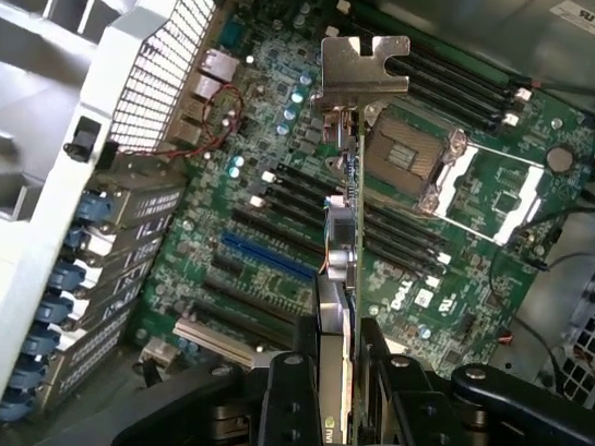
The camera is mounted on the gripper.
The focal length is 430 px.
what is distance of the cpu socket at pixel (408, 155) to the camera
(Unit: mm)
332 millimetres
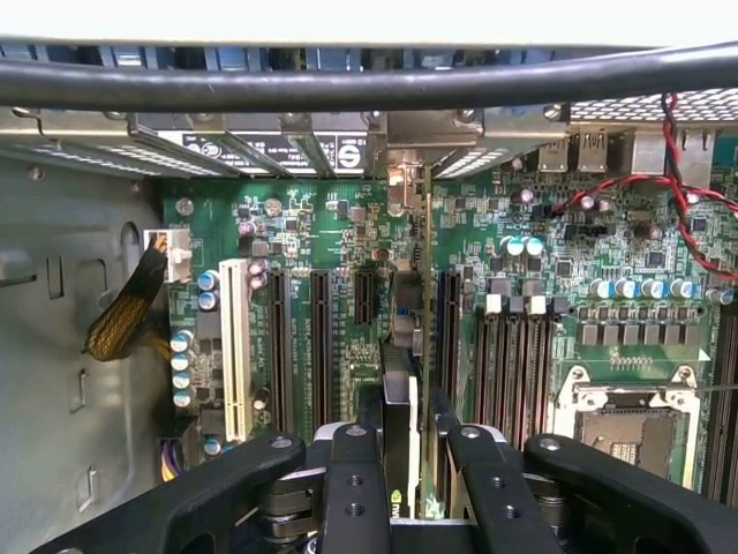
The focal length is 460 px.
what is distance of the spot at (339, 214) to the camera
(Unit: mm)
217 millimetres
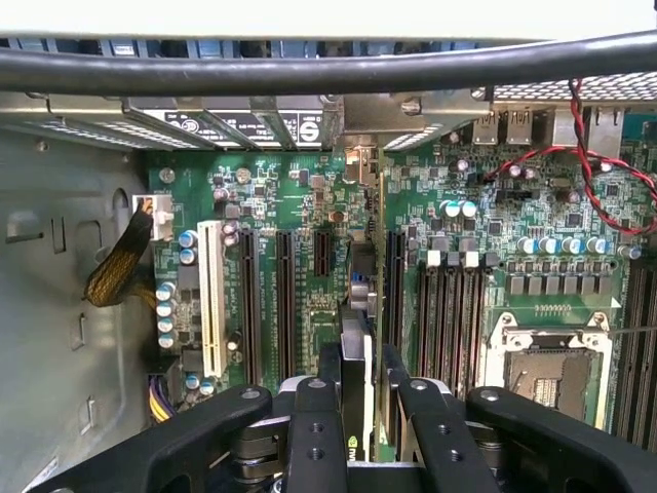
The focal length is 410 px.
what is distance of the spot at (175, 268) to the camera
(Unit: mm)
228 millimetres
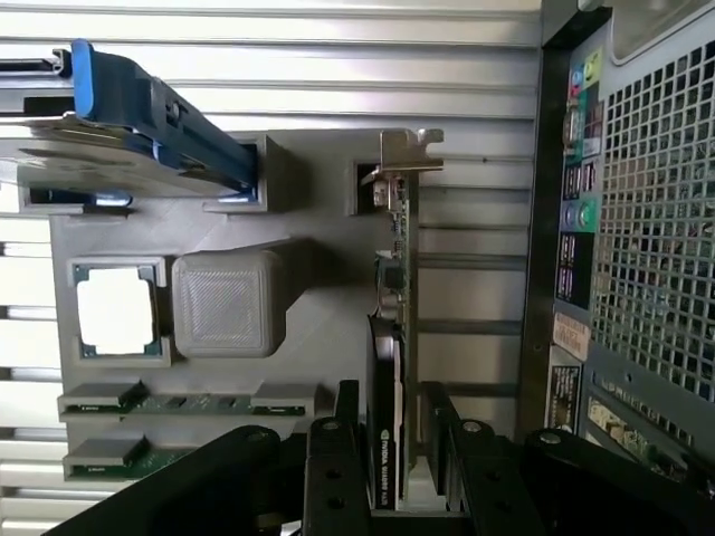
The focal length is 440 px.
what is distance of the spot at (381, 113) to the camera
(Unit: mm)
252 millimetres
